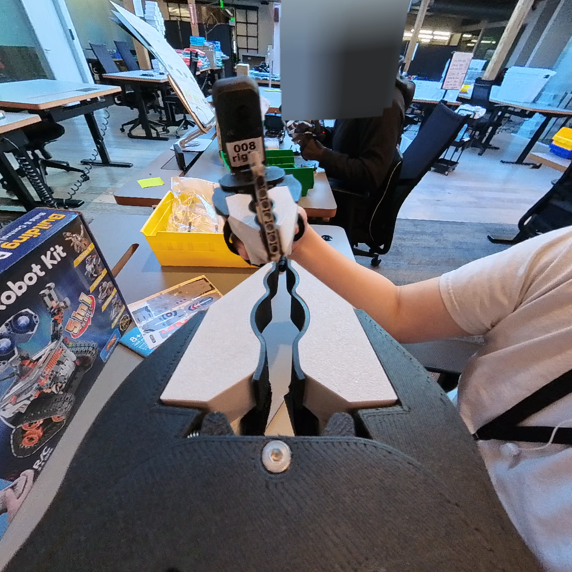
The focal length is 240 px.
the instruction sheet at pixel (172, 307) z distance from camera = 0.50 m
the blue kit box at pixel (46, 310) camera distance = 0.28 m
pixel (442, 227) range from camera = 2.33 m
